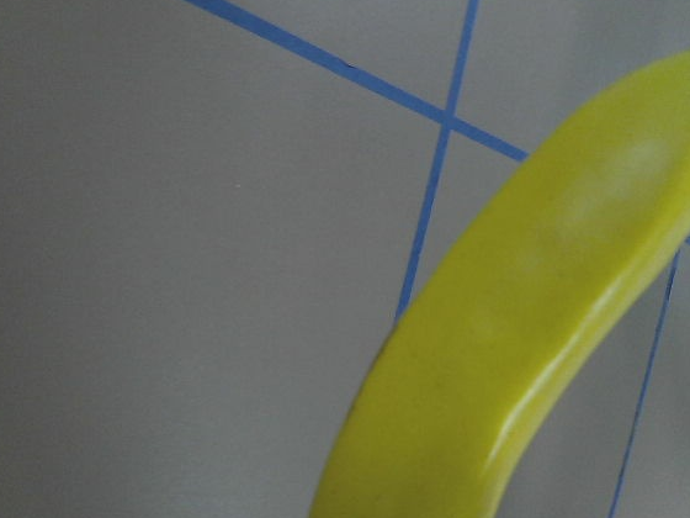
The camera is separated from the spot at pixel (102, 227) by 12.0 inches.
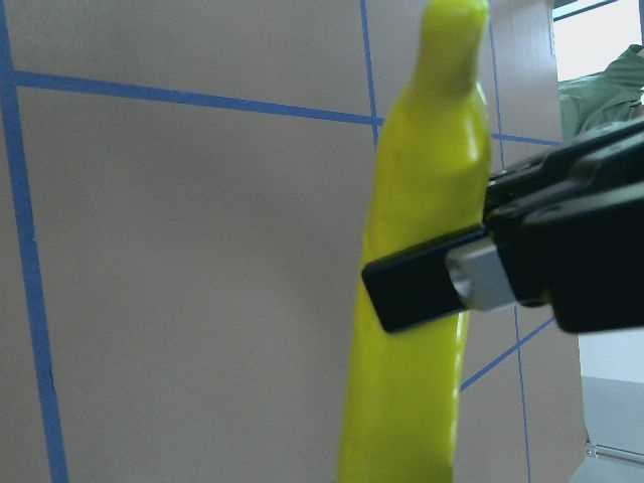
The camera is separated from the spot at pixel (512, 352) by 34.4 inches.
